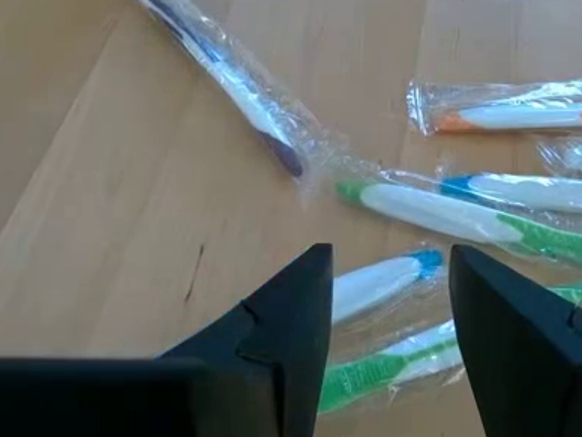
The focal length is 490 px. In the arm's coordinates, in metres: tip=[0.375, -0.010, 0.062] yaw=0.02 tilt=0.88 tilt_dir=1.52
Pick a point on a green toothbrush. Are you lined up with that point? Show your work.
Green toothbrush: at (419, 356)
Where the gripper would land, going straight down: (360, 332)
Gap right in the picture ≈ 0.018 m
Gap up in the picture ≈ -0.009 m
Picture right, in the arm's axes = (cos(yaw), sin(yaw)) = (cos(0.02), sin(0.02)) = (1.000, 0.020)
Picture up, in the arm's axes = (-sin(yaw), cos(yaw)) = (-0.020, 1.000)
Move = gap right · picture right + gap up · picture up = 0.018 · (1.000, 0.020) + (-0.009) · (-0.020, 1.000) = (0.018, -0.009) m
New position = tip + move = (0.375, -0.010) + (0.018, -0.009) = (0.393, -0.019) m
Distance to move = √(0.018² + (-0.009)²) = 0.02012 m
Lined up (within 0.02 m)? 0.02012 ≥ 0.02, so no
